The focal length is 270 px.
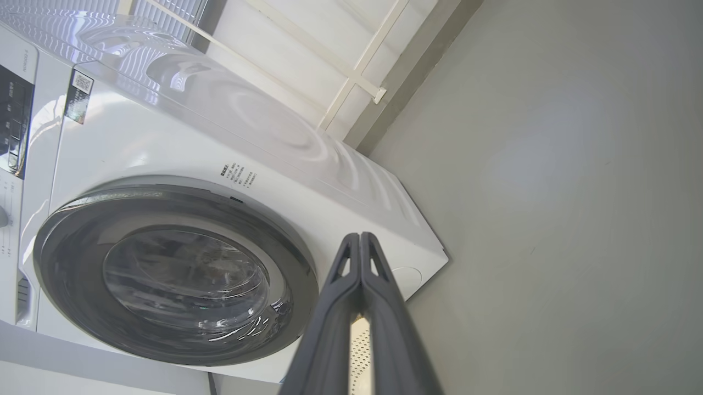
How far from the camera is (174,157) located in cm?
34.6

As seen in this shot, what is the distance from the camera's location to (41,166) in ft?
1.026

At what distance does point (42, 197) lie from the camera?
1.095 ft
